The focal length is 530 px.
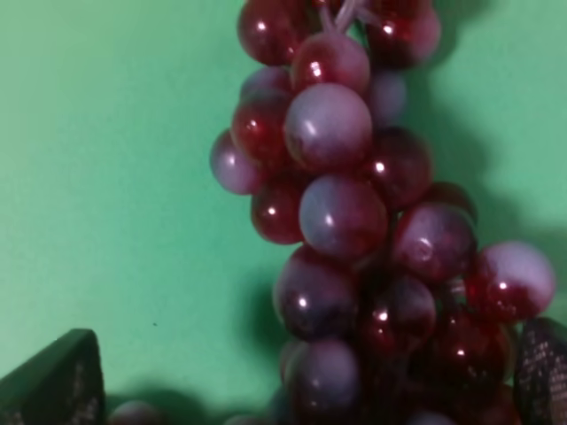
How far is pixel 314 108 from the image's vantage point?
113mm

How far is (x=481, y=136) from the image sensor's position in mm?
146

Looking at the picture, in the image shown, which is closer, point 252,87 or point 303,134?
point 303,134

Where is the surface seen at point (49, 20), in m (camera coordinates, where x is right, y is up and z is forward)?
(-0.071, 0.060, 0.164)

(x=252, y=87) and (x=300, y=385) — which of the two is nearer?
(x=300, y=385)

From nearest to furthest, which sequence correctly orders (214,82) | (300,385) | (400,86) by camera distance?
1. (300,385)
2. (400,86)
3. (214,82)

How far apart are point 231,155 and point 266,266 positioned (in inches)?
1.47

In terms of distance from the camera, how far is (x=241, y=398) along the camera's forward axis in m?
0.161

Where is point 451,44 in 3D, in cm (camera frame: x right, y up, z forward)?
(4.6, 4.6, 14.5)

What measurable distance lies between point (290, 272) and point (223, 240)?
0.048m

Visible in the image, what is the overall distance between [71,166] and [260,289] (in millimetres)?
70

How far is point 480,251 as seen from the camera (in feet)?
0.393

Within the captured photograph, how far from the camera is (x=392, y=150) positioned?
4.59 inches

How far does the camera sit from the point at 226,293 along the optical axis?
0.526ft

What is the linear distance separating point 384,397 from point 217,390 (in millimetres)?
63

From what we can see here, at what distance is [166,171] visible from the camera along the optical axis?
0.161 metres

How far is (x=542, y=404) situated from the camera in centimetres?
10.6
